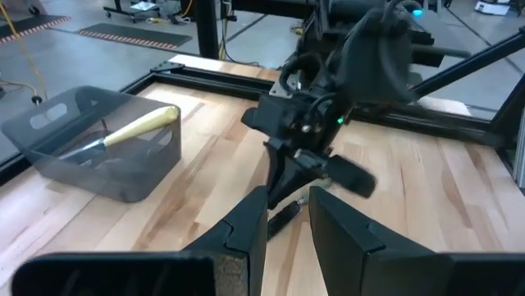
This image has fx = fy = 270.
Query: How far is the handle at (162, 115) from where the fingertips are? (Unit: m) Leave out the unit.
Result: 0.295
